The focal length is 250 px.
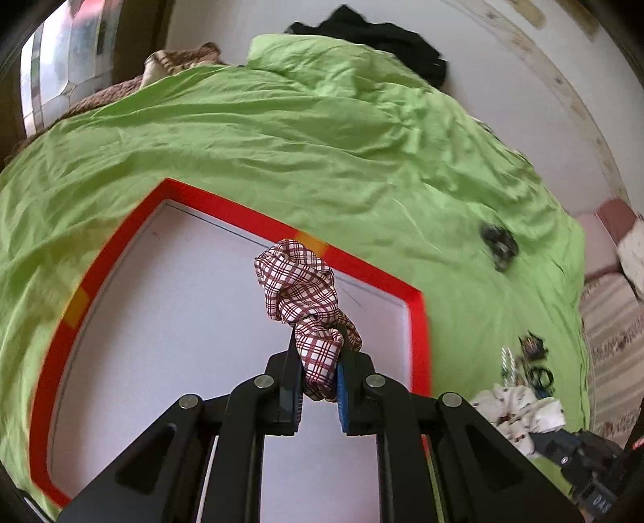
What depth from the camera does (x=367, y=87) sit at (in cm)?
39.6

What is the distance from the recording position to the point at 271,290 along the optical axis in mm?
115

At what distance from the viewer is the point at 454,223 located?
386mm

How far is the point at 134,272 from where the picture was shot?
14.5 centimetres

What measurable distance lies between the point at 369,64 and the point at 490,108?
18.18 inches

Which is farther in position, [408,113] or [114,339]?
[408,113]

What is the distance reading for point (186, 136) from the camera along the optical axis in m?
0.252

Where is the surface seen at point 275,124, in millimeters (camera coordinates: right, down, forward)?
(-66, -214, 317)

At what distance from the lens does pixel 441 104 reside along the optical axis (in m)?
0.392

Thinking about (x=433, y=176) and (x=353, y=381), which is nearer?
(x=353, y=381)

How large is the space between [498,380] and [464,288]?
0.474 ft

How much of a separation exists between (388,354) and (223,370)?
138 mm

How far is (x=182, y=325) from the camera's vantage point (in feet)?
0.478

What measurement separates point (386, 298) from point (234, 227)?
0.158m

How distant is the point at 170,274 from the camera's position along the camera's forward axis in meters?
0.159

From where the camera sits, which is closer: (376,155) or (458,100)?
(376,155)

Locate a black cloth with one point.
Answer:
(374, 36)

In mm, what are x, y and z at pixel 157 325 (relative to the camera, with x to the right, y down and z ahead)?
(-110, 39, 137)
